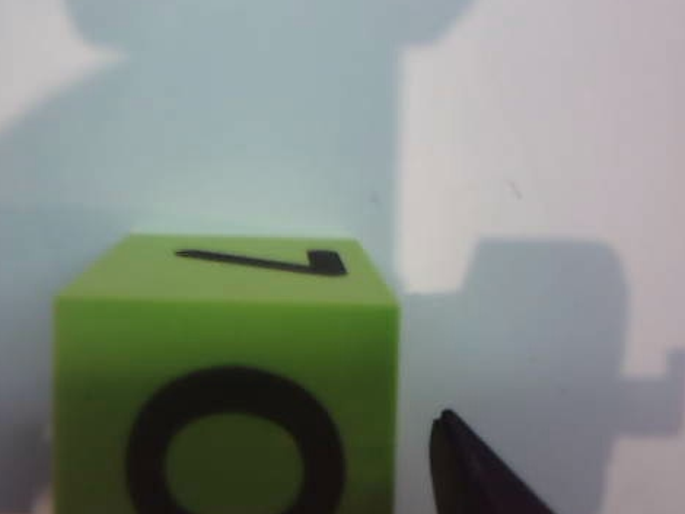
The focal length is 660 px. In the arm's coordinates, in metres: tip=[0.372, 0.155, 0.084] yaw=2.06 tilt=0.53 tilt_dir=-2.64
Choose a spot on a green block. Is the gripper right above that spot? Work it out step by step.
Green block: at (225, 399)
Going straight down, the gripper lands at: (192, 434)
Gap right in the picture ≈ 0.005 m
Gap up in the picture ≈ 0.005 m
Picture right, in the arm's axes = (cos(yaw), sin(yaw)) = (cos(2.06), sin(2.06)) = (-0.470, 0.883)
Picture up, in the arm's axes = (-sin(yaw), cos(yaw)) = (-0.883, -0.470)
Move = gap right × picture right + gap up × picture up = 0.005 × (-0.470, 0.883) + 0.005 × (-0.883, -0.470) = (-0.007, 0.002) m
New position = tip + move = (0.372, 0.155) + (-0.007, 0.002) = (0.365, 0.157) m
Distance to move = √((-0.007)² + 0.002²) = 0.007 m
Lined up (within 0.02 m)? 0.007 < 0.02, so yes
